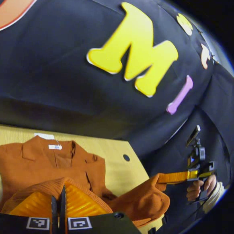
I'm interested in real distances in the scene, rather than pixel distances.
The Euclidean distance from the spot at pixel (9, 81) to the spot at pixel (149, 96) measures 19.6 in.
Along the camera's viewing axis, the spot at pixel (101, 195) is 13.6 in out.
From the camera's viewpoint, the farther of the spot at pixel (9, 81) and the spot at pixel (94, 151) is the spot at pixel (94, 151).
